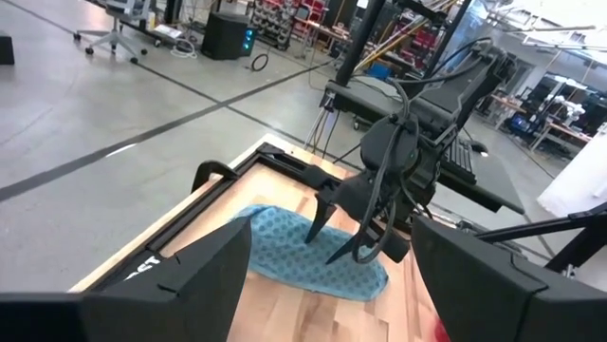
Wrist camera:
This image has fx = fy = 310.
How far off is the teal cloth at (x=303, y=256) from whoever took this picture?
0.478 m.
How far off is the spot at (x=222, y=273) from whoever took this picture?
0.078 m.
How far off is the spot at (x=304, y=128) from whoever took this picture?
3.416 m.
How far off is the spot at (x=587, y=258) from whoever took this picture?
0.633 m.
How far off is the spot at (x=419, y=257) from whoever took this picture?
0.100 m.
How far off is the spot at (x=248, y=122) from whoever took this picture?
3.081 m.
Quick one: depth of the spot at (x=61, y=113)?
2.147 m.
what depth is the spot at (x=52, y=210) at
1.474 m.
